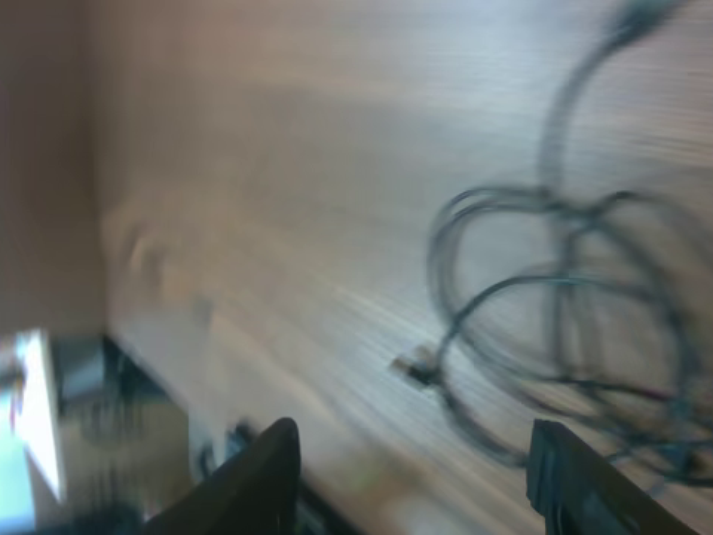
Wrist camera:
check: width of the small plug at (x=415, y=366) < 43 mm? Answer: yes
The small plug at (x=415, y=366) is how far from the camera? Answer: 340 mm
